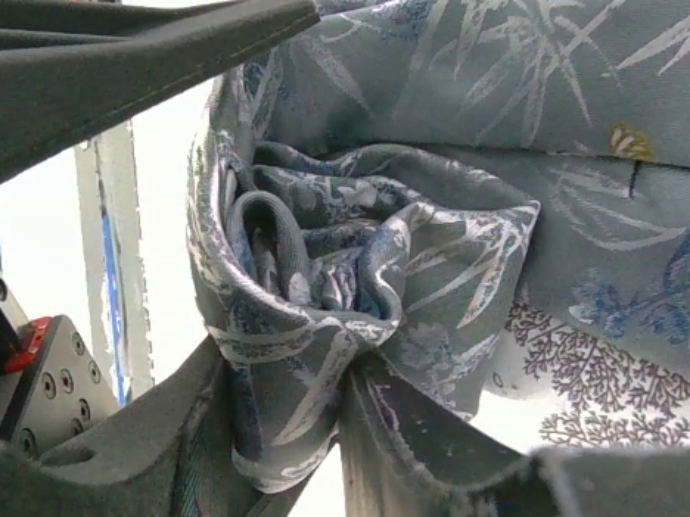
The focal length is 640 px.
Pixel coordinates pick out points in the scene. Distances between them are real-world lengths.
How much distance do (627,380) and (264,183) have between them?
0.08 m

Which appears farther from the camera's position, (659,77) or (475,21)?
(475,21)

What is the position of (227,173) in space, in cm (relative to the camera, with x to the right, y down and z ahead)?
(-2.3, -1.7, 12.3)

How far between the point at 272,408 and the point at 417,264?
0.04 meters

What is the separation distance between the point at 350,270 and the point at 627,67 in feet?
0.20

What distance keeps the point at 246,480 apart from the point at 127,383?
0.968 feet

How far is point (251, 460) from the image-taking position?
12.2 centimetres

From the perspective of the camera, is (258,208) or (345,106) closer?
(258,208)

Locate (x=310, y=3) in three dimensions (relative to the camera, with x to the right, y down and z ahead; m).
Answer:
(-0.007, -0.048, 0.120)

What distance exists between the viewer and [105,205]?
1.310 ft

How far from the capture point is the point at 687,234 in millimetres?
113

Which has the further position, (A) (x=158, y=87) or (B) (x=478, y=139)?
(B) (x=478, y=139)

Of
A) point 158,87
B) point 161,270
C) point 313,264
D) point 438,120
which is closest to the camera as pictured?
point 158,87

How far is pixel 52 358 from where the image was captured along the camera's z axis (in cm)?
14.9

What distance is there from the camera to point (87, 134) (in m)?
0.09

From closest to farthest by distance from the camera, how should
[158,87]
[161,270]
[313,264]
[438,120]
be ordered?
[158,87], [313,264], [438,120], [161,270]

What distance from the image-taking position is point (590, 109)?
0.12m

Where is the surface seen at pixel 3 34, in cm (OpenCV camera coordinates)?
(-5.4, -3.6, 9.7)

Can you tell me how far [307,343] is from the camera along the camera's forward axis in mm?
108

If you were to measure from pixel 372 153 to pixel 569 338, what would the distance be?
2.31 inches

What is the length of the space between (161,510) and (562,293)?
0.10m

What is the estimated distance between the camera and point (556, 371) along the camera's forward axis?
142mm

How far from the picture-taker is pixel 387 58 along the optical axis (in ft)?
0.47
